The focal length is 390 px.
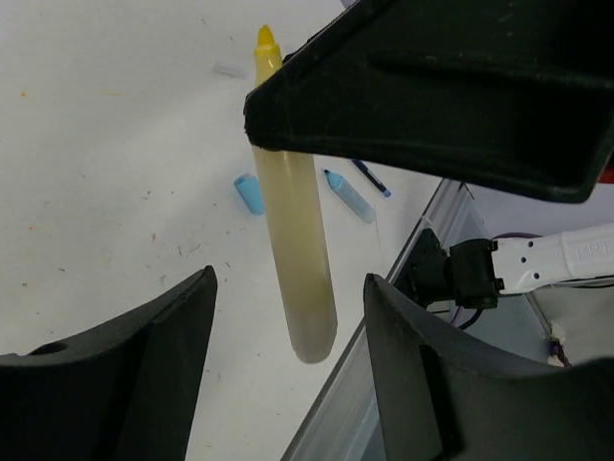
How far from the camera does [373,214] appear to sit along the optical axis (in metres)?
0.56

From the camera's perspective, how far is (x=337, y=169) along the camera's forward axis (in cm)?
54.0

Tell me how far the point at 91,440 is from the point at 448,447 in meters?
0.06

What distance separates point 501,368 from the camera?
0.06 m

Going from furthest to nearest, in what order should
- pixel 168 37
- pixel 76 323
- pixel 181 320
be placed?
pixel 168 37 → pixel 76 323 → pixel 181 320

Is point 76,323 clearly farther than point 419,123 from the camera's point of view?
Yes

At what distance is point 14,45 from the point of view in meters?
0.31

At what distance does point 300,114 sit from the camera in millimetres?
92

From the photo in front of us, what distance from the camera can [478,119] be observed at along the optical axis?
0.08 m

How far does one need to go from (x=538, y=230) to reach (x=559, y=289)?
0.820 ft

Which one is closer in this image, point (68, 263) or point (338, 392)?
point (68, 263)

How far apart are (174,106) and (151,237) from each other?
140 mm

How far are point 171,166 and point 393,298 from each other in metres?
0.32

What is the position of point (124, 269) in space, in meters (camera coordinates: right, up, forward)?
(-0.156, -0.034, 0.331)

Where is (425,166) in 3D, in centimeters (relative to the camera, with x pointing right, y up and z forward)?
(2.7, 1.5, 8.8)

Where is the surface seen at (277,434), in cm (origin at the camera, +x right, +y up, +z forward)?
(-3.0, -20.9, 39.5)

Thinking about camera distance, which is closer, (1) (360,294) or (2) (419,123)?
(2) (419,123)

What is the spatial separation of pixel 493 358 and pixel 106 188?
34.1 centimetres

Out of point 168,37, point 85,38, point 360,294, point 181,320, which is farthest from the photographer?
point 360,294

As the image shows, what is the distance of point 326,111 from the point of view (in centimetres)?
9.0

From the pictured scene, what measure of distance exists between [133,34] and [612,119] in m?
0.42

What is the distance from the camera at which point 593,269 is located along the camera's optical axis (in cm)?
39.6

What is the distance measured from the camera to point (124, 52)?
372 mm
